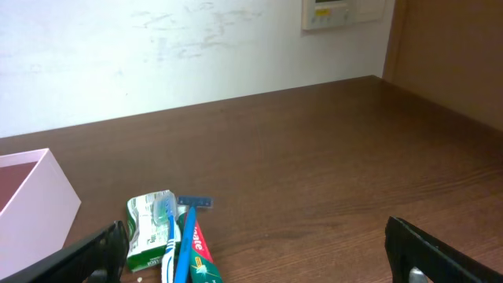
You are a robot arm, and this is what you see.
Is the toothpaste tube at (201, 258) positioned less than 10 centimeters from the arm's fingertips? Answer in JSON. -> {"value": false}
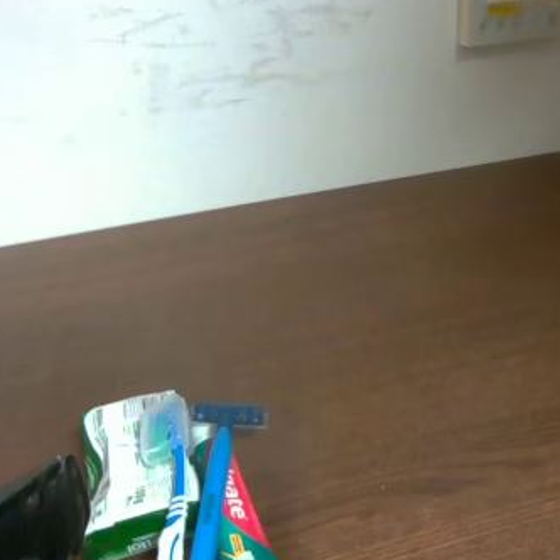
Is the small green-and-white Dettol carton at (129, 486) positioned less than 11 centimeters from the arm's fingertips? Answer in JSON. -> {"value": false}
